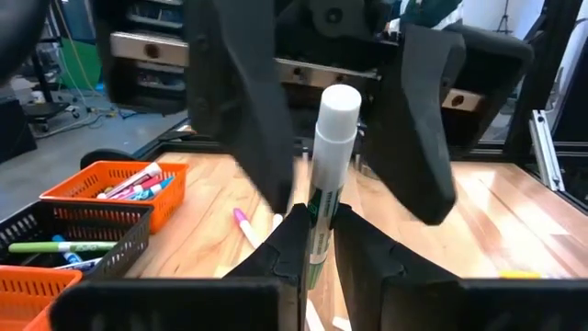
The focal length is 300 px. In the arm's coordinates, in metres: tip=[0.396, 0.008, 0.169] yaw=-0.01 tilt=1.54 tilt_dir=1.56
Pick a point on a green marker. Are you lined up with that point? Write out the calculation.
Green marker: pixel (330, 165)
Where the gripper would land if it went straight down: (323, 224)
Offset right in the picture ≈ 0.001 m
Offset up in the picture ≈ -0.013 m, ignoring height (the point only appears above the landing spot because of the viewpoint)
Picture right, in the arm's axes = (cos(yaw), sin(yaw)) = (cos(-0.01), sin(-0.01)) = (1.000, -0.010)
Picture up, in the arm's axes = (-sin(yaw), cos(yaw)) = (0.010, 1.000)
Move = offset right · picture right + offset up · picture up = 0.001 · (1.000, -0.010) + (-0.013) · (0.010, 1.000) = (0.001, -0.013) m
New position = tip + move = (0.396, 0.008) + (0.001, -0.013) = (0.397, -0.005) m
Distance to move = √(0.001² + (-0.013)²) = 0.013 m
Lined up (within 0.02 m)? 0.013 < 0.02, so yes
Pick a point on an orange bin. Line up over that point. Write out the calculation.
Orange bin: pixel (124, 188)
Where the gripper would land if it went straight down: (323, 224)
Offset right in the picture ≈ -0.261 m
Offset up in the picture ≈ 0.286 m
Picture right, in the arm's axes = (cos(yaw), sin(yaw)) = (cos(-0.01), sin(-0.01)) = (1.000, -0.010)
Picture up, in the arm's axes = (-sin(yaw), cos(yaw)) = (0.010, 1.000)
Move = offset right · picture right + offset up · picture up = -0.261 · (1.000, -0.010) + 0.286 · (0.010, 1.000) = (-0.258, 0.289) m
New position = tip + move = (0.396, 0.008) + (-0.258, 0.289) = (0.138, 0.297) m
Distance to move = √((-0.258)² + 0.289²) = 0.387 m
Lined up to begin with (within 0.02 m)? 0.387 ≥ 0.02, so no
